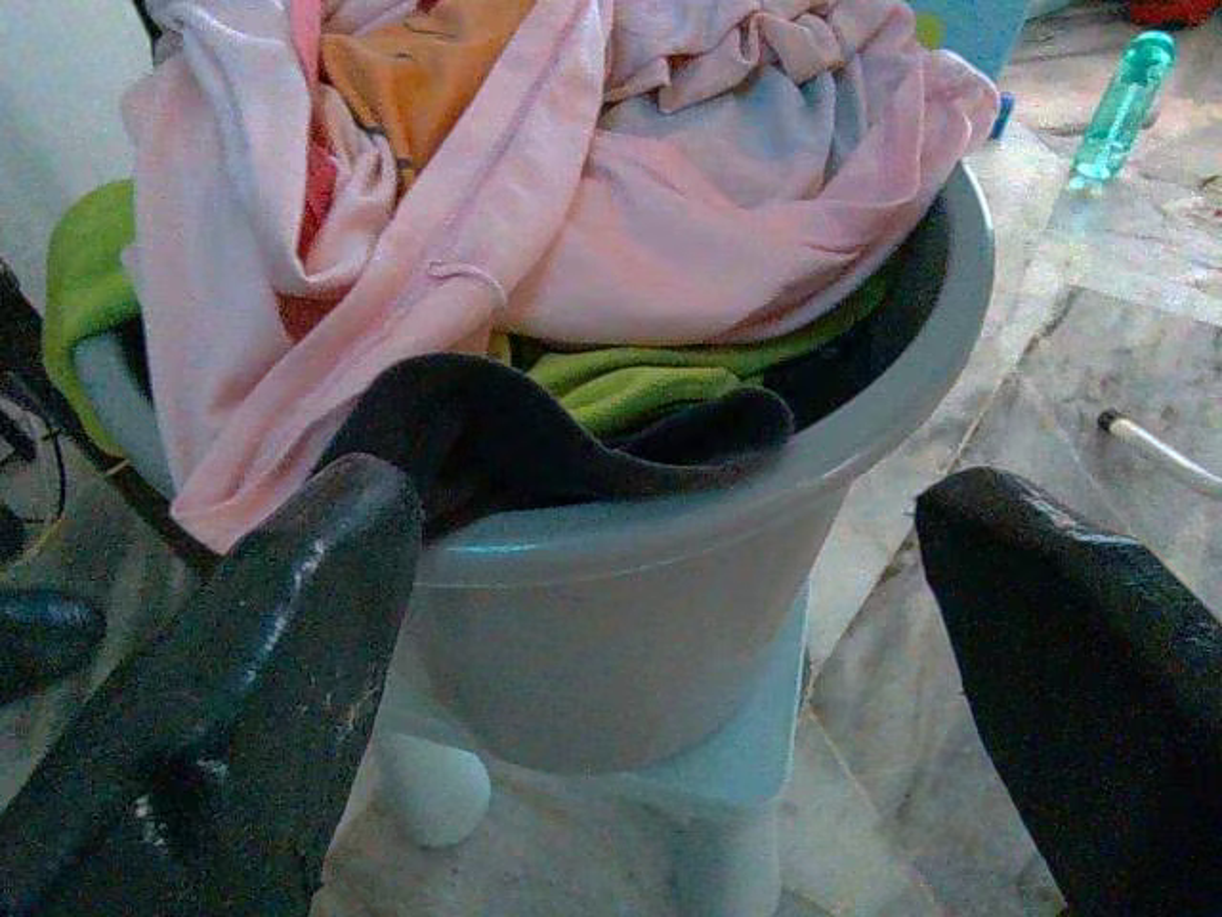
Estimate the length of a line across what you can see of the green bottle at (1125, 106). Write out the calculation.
Real span ≈ 6.7 cm
Endpoints: (1103, 95), (1146, 116)
Span in the image = sqrt((1146 - 1103)^2 + (116 - 95)^2) = 48 px
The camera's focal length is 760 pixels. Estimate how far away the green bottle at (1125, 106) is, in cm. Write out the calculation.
Depth = focal length * real span / span in the image = 760 * 6.7 / 48 = 106.1 cm
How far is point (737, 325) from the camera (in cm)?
23.6
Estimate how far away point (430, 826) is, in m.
0.621
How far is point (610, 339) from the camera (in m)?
0.219
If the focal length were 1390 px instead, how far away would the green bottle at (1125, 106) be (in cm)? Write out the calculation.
Depth = focal length * real span / span in the image = 1390 * 6.7 / 48 = 194.0 cm
